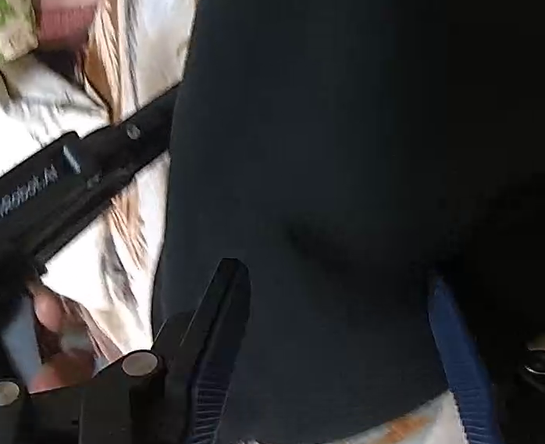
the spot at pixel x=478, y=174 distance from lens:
94 millimeters
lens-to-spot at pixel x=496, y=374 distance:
74 millimeters
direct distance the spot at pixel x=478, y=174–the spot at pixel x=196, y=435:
75 millimeters
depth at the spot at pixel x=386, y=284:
125 millimeters
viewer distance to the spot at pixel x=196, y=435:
78 millimeters
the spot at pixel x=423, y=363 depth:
136 millimeters
